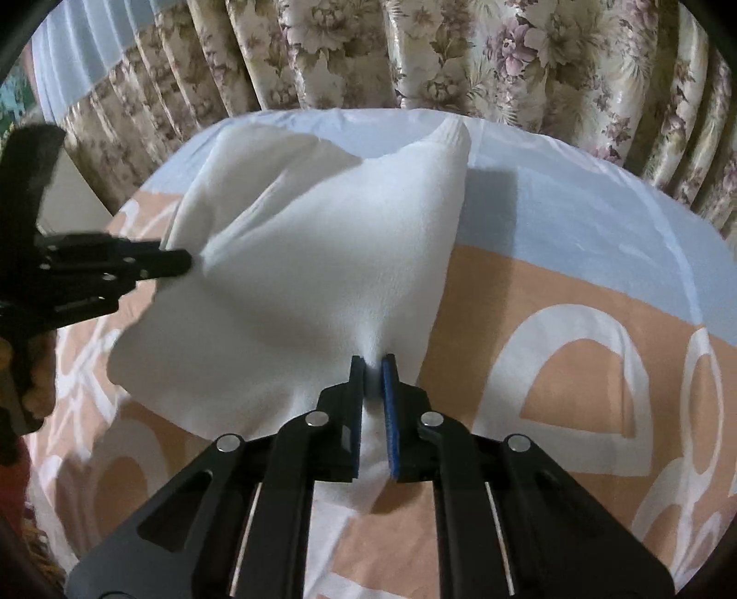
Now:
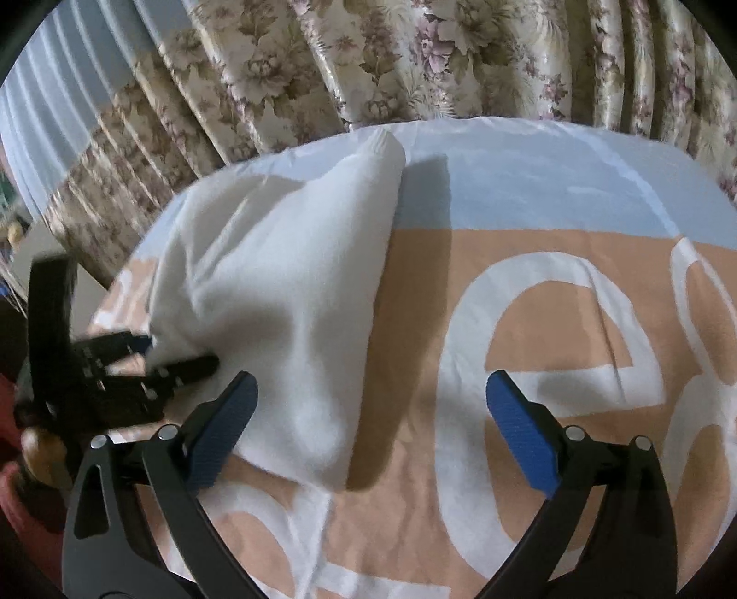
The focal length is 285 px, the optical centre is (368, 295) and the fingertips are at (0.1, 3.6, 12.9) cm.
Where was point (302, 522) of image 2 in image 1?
[312, 534]
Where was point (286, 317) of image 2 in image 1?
[342, 317]
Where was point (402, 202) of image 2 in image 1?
[464, 210]
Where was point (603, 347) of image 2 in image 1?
[618, 416]
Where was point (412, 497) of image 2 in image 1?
[430, 526]
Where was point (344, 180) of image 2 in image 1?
[414, 171]
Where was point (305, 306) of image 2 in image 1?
[366, 310]
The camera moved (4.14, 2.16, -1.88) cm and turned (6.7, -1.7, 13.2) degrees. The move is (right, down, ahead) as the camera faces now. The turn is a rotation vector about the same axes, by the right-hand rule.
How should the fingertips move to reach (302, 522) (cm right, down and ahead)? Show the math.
Match in image 1: (312, 534)
Lens distortion: too large to triangulate
Depth by eye ≈ 11.2 cm
Right of the camera ≈ -3.5 cm
Down from the camera ≈ 12.1 cm
Offset = (right, down, depth) - fingertips = (-3.5, 12.1, 11.2) - (0.1, 3.6, 12.9) = (-3.6, 8.5, -1.7) cm
Between the fingers? no
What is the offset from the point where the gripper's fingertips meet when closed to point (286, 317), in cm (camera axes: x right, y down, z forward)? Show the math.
Match in image 1: (342, 317)
Lens distortion: small
With the camera's turn undone = (342, 317) rotated by (-6.7, 1.7, -13.2) degrees = (360, 355)
Disparity in x = 360 - 286 = 74 px
Pixels from centre = 360 - 368 = -8 px
Depth = (focal length × move right - pixels from centre × move ahead) / disparity = (285 × 4.14 - (-8) × (-1.88)) / 74 = (1179.9 - 15.04) / 74 = 1164.86 / 74 = 15.7 cm
Right of the camera ≈ -4.7 cm
Down from the camera ≈ 1.3 cm
Offset = (right, down, depth) - fingertips = (-4.7, 1.3, 15.7) - (0.1, 3.6, 12.9) = (-4.8, -2.3, 2.8) cm
Between the fingers? no
